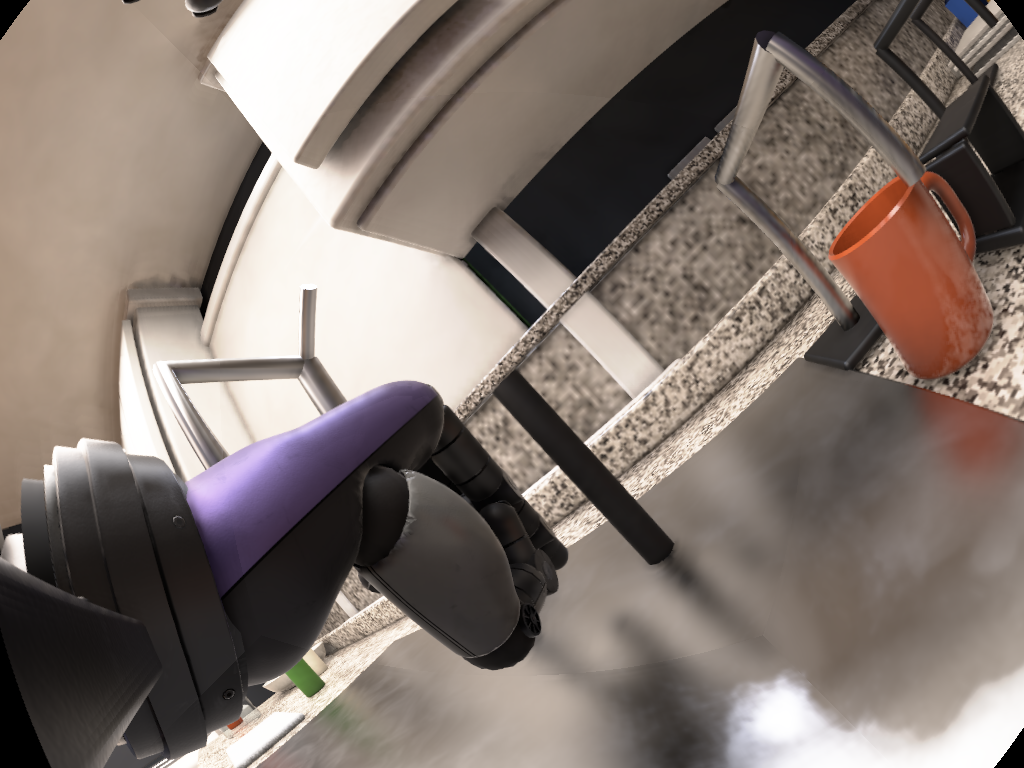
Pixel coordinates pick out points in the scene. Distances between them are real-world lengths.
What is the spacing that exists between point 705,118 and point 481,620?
928mm

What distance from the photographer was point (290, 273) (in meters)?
0.977

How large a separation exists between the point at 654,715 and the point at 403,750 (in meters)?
0.213

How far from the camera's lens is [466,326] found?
77.3cm

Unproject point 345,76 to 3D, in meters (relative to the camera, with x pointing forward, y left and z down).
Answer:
(0.338, 0.221, -0.407)

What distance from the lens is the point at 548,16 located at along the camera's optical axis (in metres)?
0.338

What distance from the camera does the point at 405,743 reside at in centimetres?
18.4

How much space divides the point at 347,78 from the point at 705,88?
2.441ft

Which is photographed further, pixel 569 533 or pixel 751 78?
pixel 569 533

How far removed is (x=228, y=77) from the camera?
1.535 feet

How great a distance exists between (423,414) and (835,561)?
197 millimetres

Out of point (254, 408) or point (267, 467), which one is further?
point (254, 408)

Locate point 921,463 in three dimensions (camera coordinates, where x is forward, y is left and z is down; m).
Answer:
(0.081, -0.165, 0.032)

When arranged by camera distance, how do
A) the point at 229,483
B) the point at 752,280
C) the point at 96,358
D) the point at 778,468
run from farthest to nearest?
1. the point at 96,358
2. the point at 752,280
3. the point at 778,468
4. the point at 229,483

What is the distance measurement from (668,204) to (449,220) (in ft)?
1.305

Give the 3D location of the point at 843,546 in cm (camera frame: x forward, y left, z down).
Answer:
(9.6, -13.3, 6.5)

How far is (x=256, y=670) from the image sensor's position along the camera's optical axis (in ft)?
0.205

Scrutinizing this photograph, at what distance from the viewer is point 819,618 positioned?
0.264ft

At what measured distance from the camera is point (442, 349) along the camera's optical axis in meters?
0.803

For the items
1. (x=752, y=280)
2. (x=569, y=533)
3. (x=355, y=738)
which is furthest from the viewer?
(x=752, y=280)

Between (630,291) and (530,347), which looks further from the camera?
(530,347)

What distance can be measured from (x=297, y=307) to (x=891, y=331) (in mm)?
1221

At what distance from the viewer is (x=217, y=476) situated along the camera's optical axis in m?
0.078
